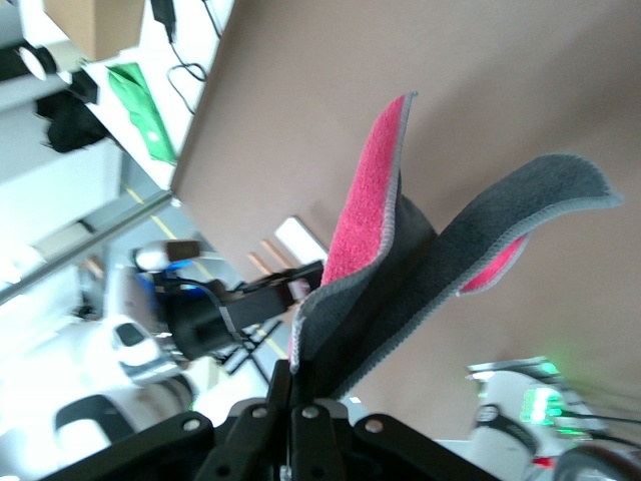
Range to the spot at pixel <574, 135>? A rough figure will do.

Roughly 53 centimeters

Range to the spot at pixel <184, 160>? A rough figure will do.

Roughly 115 centimeters

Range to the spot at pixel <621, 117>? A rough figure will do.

Roughly 49 centimeters

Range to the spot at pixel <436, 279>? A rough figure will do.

Roughly 18 centimeters

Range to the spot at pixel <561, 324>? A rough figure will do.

Roughly 72 centimeters

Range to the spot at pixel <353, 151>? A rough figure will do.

Roughly 77 centimeters

